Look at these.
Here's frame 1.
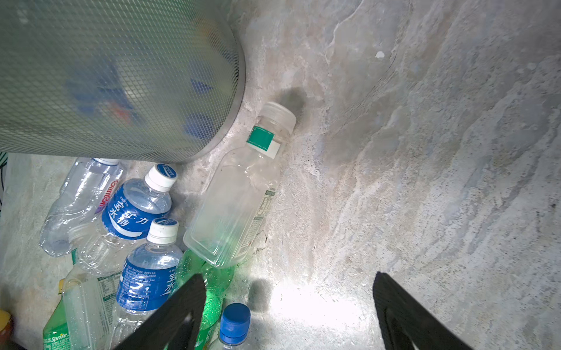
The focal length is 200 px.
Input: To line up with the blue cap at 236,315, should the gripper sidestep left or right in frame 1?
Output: Left
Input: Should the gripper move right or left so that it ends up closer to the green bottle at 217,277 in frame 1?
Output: Left
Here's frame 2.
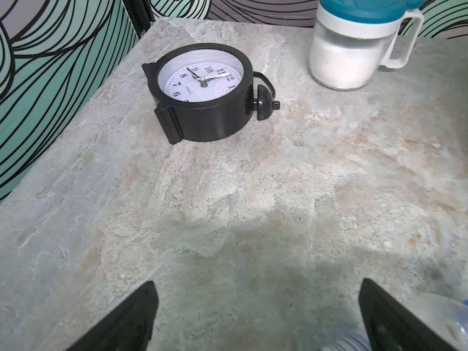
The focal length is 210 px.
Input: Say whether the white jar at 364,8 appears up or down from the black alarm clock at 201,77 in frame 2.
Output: Up
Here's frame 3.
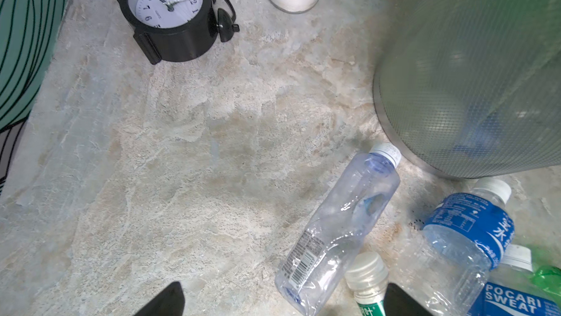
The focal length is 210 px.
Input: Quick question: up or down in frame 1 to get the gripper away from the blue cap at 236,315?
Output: Up
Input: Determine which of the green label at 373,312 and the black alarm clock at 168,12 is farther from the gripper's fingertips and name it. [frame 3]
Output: The black alarm clock
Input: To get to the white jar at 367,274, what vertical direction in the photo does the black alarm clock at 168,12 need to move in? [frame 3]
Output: Down
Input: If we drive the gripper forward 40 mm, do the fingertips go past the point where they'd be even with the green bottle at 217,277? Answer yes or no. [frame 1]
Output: No
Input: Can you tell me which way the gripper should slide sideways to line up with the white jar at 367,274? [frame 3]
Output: Right
